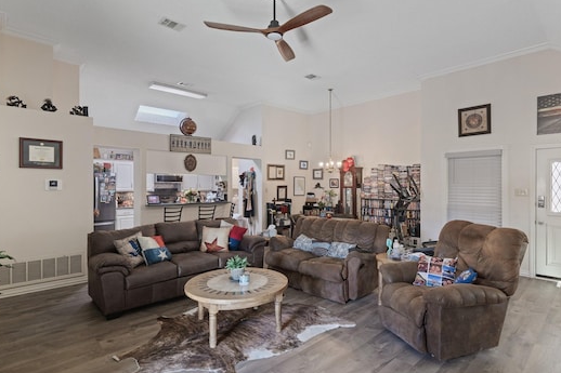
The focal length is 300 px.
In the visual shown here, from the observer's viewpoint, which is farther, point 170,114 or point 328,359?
point 170,114

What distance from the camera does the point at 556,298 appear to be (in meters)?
3.77

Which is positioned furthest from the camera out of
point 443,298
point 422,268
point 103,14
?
point 103,14

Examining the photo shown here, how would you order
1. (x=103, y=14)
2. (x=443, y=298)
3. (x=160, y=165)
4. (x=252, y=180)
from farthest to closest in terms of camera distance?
(x=252, y=180) → (x=160, y=165) → (x=103, y=14) → (x=443, y=298)

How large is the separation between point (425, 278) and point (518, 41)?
4.01 metres

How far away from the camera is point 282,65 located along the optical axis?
5627 millimetres

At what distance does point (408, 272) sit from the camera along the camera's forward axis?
3.08 metres

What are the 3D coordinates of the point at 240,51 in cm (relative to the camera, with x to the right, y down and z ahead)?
(-64, -223, 508)

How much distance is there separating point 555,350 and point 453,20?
3.93 m

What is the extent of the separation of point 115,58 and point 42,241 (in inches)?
129

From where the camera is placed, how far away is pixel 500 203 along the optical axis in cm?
498

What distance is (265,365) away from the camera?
2509 mm

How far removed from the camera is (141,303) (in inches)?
145

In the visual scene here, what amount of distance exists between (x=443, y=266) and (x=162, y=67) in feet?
19.0

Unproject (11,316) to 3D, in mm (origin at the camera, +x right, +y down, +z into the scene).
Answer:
(-3088, 1502, 3621)

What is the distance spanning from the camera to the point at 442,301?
7.85 ft

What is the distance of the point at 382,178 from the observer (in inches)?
281

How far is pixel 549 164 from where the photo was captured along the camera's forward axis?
14.8 ft

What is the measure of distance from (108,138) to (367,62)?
16.3 feet

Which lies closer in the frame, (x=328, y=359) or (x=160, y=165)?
(x=328, y=359)

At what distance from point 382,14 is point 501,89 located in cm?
270

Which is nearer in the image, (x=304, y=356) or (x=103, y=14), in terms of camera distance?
(x=304, y=356)

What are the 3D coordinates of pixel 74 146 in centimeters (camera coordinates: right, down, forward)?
(-322, -62, 494)
